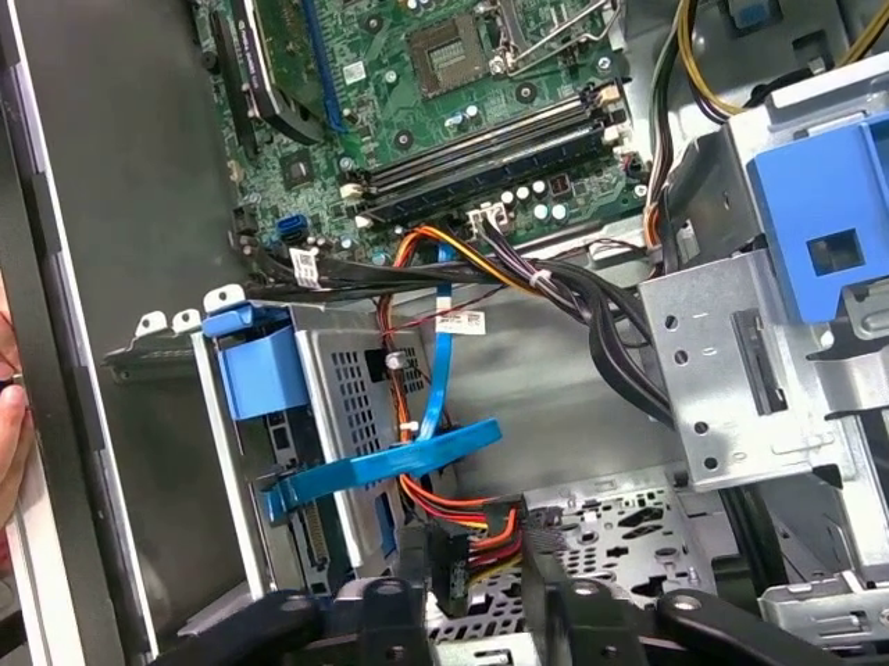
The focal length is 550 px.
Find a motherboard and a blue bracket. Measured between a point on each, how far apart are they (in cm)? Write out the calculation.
Motherboard: pixel (378, 118), depth ≈ 33.5 cm
Blue bracket: pixel (414, 458), depth ≈ 15.9 cm
Offset across the image ≈ 17.3 cm
Depth offset = 33.5 - 15.9 = 17.6 cm
Straight-line distance = √(offset across the image² + depth offset²) = √(17.3² + 17.6²) = 24.7 cm
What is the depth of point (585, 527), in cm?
27.2
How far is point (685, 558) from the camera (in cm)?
20.7
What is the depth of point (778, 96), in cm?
14.1
